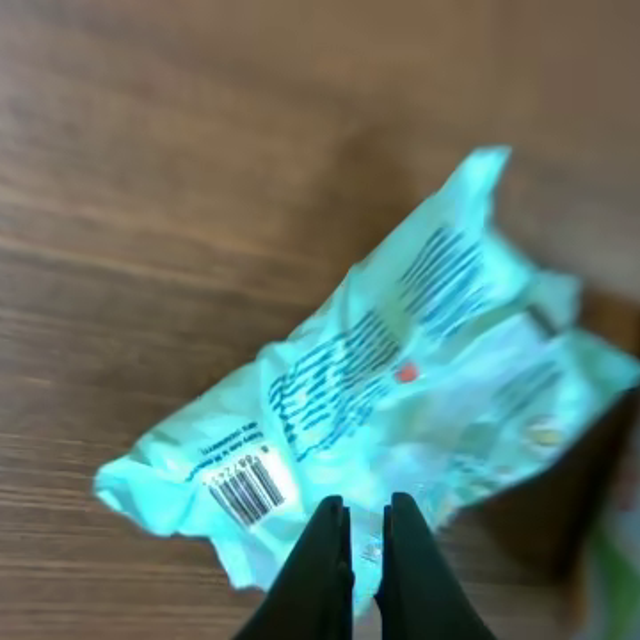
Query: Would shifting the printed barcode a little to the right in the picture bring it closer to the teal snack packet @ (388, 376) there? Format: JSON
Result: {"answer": "yes"}
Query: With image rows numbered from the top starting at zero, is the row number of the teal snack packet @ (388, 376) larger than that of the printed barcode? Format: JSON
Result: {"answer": "no"}
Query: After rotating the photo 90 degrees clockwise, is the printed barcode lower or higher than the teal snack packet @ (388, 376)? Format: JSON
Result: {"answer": "higher"}
